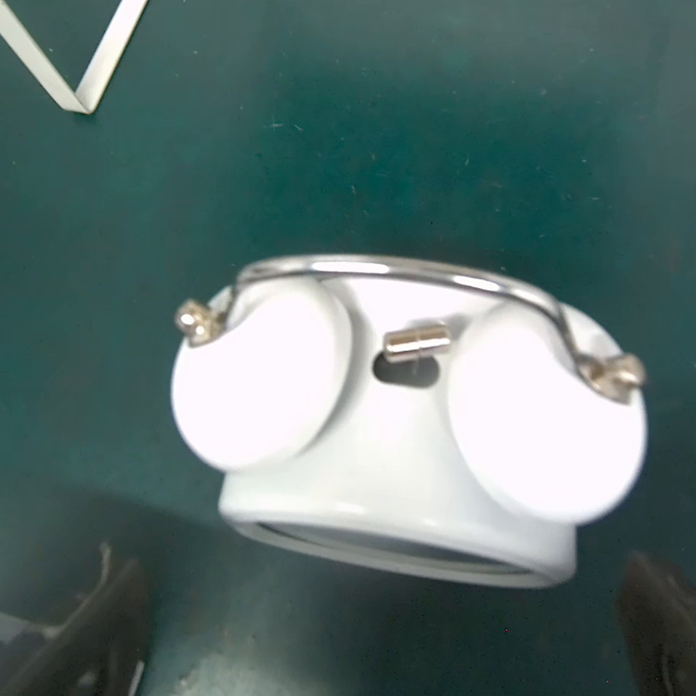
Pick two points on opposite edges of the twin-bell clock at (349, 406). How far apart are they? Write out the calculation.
Actual span ≈ 8.4 cm
Edges: (172, 379), (645, 453)
Apparent span = √((645 − 172)² + (453 − 379)²) = 479 px
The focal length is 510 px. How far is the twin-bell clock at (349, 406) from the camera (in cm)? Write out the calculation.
Distance from the camera = focal length × actual span / apparent span = 510 × 8.4 / 479 = 8.9 cm
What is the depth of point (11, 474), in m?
0.181
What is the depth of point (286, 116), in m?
0.233
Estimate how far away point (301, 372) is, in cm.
8.6
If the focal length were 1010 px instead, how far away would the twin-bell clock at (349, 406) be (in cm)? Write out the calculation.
Distance from the camera = focal length × actual span / apparent span = 1010 × 8.4 / 479 = 17.7 cm
